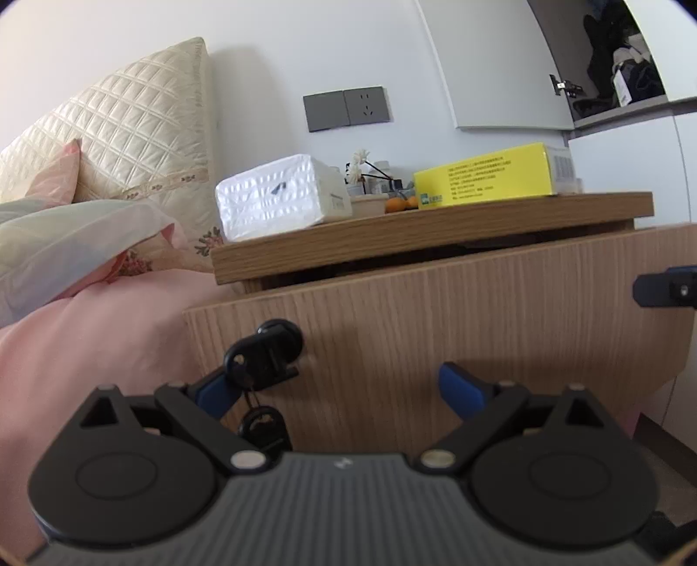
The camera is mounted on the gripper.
Of the key at (262, 357) and the point at (340, 433), nearest the camera position is the key at (262, 357).
Between the point at (507, 79) and the drawer at (479, 314), the one lying at greater depth is the point at (507, 79).
The depth of the point at (273, 255) is 200 mm.
Measured from the camera, the point at (287, 401) sits behind the point at (495, 545) by 118 mm.
